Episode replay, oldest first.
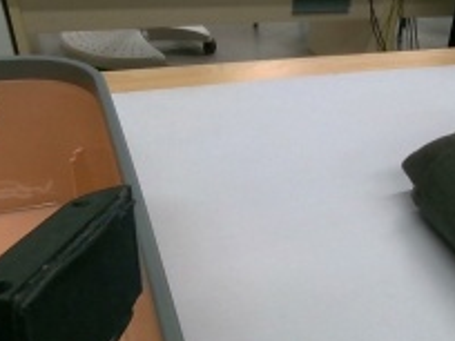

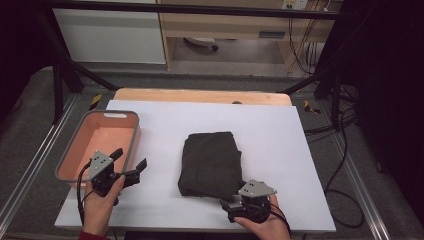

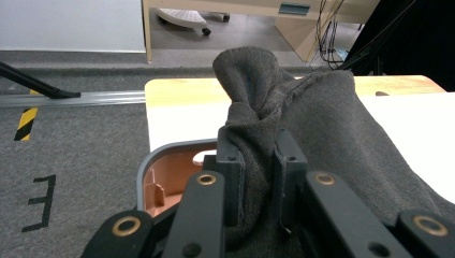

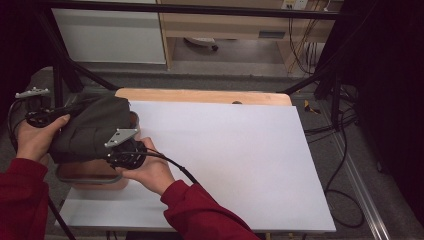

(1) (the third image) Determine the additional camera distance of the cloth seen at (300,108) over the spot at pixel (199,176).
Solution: about 72mm
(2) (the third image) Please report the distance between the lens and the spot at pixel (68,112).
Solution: about 1082mm
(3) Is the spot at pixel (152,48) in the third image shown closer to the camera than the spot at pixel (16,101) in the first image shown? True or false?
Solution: false
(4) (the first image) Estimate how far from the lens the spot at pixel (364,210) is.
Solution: about 300mm
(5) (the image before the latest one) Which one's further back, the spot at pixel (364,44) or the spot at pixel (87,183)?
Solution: the spot at pixel (364,44)
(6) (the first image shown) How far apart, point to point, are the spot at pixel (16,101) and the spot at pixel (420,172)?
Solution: about 220mm
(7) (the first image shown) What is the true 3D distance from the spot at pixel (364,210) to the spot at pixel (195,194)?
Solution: about 108mm
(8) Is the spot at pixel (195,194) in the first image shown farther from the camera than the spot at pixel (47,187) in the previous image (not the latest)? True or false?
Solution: false
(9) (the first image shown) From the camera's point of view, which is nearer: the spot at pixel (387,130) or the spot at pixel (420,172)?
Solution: the spot at pixel (420,172)
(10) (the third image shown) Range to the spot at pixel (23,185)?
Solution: about 840mm
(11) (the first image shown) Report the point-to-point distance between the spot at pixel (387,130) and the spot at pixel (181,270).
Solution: about 220mm
